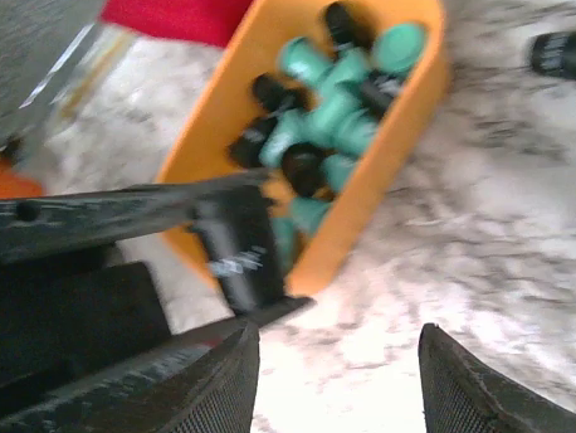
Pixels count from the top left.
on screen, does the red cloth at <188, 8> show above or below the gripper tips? above
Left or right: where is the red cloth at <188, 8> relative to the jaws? left
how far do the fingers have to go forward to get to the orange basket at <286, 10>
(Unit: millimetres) 329 mm
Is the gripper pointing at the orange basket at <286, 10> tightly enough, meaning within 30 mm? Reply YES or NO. NO
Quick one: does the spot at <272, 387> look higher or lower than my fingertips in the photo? lower
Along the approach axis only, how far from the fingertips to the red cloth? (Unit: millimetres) 376 mm
